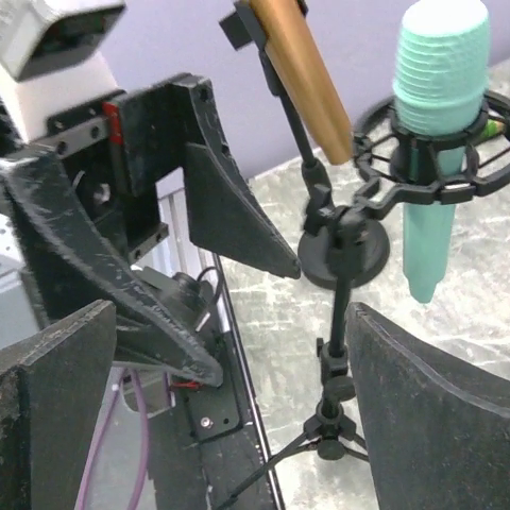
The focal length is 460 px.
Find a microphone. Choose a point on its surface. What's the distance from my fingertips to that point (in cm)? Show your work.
Where the fingertips would meet: pixel (228, 311), depth ≈ 14.9 cm
Microphone: pixel (292, 52), depth ≈ 31.3 cm
Ahead = object depth - fingertip depth = 31.3 - 14.9 = 16.4 cm
Right of the fingertips ≈ 3.7 cm
Down from the fingertips ≈ -15.5 cm
Total distance = √(ahead² + right² + down²) = √(16.4² + 3.7² + (-15.5)²) = 22.9 cm
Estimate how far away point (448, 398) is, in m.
0.073
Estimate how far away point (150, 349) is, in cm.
20.8
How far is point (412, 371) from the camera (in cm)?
8.8
